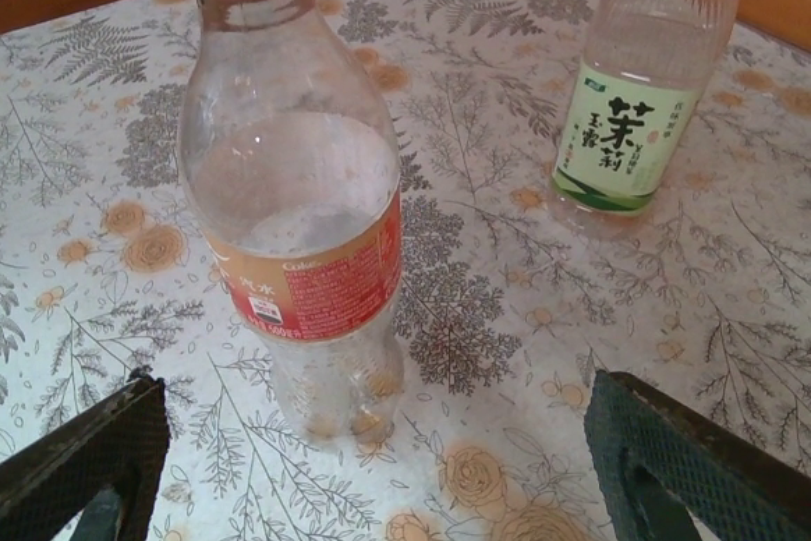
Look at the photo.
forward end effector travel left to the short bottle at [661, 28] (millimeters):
182
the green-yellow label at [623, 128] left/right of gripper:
right
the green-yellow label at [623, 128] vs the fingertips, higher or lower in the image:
higher
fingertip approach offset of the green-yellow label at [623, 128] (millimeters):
197
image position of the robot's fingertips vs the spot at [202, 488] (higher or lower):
higher
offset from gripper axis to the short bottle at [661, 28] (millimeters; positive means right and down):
+129, -40
